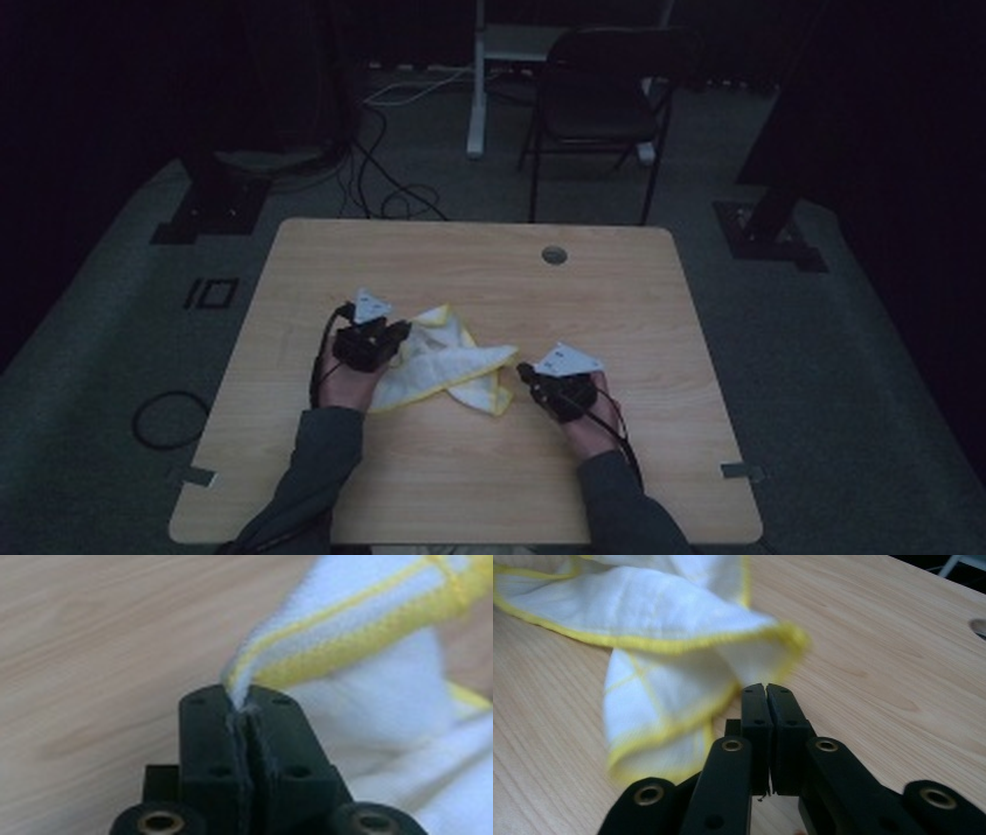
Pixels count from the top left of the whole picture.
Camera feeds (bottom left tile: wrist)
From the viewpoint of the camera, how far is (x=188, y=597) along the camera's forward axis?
24.3cm

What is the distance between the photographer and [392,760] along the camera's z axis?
0.16 metres

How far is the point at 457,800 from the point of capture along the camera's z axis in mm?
151

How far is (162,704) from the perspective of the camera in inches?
8.15

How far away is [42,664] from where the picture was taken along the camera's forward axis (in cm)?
21.0

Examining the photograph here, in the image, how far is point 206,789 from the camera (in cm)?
7.9

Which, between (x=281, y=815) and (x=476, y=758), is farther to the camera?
(x=476, y=758)

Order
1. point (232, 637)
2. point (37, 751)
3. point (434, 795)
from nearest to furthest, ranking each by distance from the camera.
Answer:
point (434, 795) < point (37, 751) < point (232, 637)

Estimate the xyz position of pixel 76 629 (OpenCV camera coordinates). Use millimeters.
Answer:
(-69, -27, 223)

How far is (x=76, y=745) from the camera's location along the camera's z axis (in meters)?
0.19

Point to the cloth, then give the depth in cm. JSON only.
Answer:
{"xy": [356, 620], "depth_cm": 15.7}

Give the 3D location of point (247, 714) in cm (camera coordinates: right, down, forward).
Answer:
(0.0, 0.4, 10.1)

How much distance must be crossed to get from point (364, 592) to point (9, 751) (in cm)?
12.6

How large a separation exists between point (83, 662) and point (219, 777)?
0.15 meters

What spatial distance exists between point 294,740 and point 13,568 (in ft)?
0.64

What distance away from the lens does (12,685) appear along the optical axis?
20.2cm

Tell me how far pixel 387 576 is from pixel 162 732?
0.297 ft

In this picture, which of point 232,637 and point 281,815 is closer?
point 281,815
